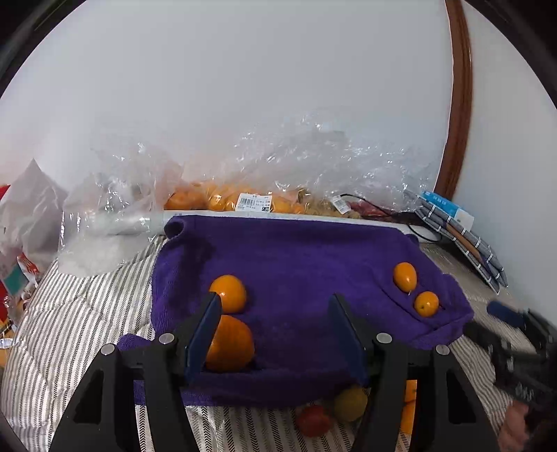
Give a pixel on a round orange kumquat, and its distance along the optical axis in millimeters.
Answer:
(425, 303), 189 millimeters

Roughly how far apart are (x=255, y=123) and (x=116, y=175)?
27.3 cm

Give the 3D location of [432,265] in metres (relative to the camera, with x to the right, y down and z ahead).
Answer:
(0.225, 0.034, 0.245)

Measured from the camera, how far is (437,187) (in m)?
0.560

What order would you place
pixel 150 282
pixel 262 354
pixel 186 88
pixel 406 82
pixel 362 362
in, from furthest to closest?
1. pixel 406 82
2. pixel 186 88
3. pixel 150 282
4. pixel 262 354
5. pixel 362 362

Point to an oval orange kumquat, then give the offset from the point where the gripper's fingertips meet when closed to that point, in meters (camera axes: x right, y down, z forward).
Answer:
(405, 276), offset (0.163, 0.010, 0.100)

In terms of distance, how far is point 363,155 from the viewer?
1.317 ft

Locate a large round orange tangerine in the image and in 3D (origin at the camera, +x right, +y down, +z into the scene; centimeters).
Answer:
(232, 344), at (-2.8, 6.6, 12.3)

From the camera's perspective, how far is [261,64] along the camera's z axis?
0.304 metres

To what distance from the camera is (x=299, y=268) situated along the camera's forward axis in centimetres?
25.1

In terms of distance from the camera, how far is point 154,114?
11.94 inches

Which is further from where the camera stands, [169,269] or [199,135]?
[199,135]

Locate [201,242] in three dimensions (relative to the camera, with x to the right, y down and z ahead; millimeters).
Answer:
(-86, 1, 238)

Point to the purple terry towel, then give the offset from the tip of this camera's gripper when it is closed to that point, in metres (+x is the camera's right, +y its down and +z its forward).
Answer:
[306, 264], offset (0.039, -0.006, 0.128)

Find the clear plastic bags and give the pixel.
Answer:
(251, 202)

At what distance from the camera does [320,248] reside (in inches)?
11.56

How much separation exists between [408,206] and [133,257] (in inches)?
19.04

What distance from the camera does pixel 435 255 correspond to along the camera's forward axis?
34.9cm

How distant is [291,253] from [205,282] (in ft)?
0.383

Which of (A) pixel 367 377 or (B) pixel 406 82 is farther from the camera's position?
(B) pixel 406 82

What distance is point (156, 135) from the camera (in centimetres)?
32.7
